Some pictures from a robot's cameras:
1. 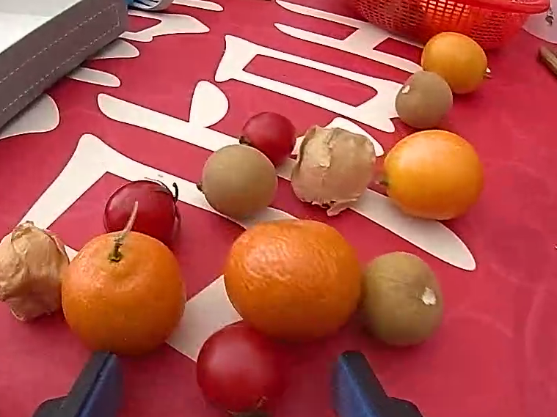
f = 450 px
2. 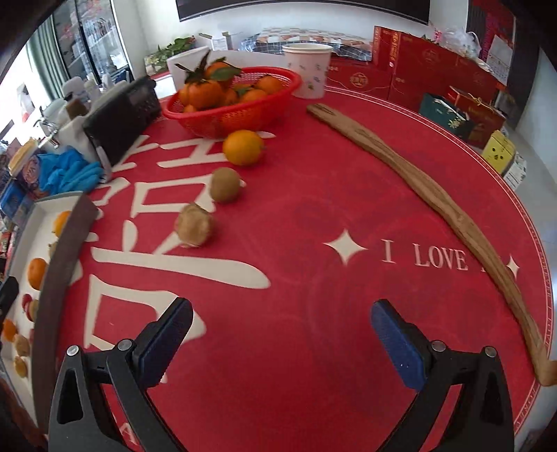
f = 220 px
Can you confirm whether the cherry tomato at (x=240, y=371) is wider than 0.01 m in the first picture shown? Yes.
